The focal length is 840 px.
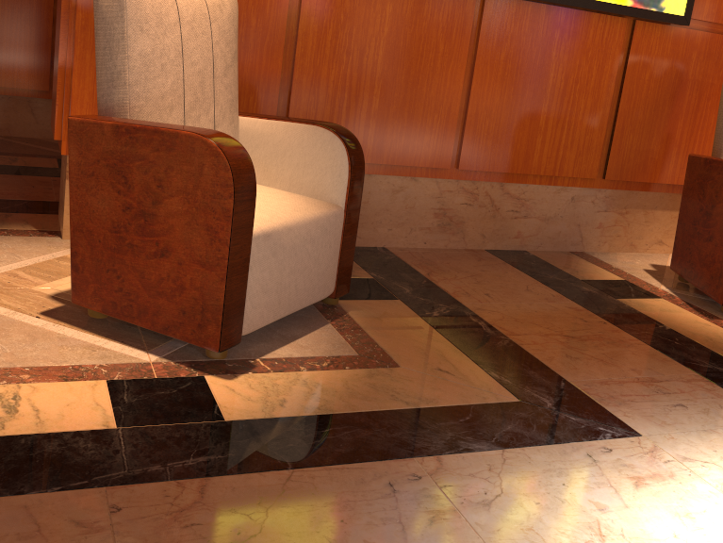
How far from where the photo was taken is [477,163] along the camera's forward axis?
11.9ft

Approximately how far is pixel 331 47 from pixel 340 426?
1755mm

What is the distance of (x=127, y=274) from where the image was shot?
2290 mm

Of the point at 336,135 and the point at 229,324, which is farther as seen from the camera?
the point at 336,135

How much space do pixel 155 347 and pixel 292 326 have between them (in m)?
0.45

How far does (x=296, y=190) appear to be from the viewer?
2719mm

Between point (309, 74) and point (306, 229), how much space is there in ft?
3.32

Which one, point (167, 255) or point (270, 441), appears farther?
point (167, 255)

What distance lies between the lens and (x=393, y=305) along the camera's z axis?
9.49ft

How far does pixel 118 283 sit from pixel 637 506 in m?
1.43

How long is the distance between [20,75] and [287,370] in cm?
344

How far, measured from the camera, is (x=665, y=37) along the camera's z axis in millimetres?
3800

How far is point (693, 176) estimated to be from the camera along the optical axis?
142 inches

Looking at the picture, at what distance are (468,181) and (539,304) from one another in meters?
0.80

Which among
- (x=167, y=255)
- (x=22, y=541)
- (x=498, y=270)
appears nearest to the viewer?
(x=22, y=541)

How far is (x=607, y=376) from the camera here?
99.0 inches

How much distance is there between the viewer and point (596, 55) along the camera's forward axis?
3.69 m

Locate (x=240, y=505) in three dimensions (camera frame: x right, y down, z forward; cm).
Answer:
(-23, 44, 164)

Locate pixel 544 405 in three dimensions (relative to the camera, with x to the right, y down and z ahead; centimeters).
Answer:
(49, 36, 225)

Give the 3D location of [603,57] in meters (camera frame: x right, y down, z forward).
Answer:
(1.10, -0.98, 3.71)

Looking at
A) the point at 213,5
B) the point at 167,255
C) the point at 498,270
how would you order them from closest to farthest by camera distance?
the point at 167,255 → the point at 213,5 → the point at 498,270

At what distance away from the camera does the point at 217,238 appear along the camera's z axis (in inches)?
83.8
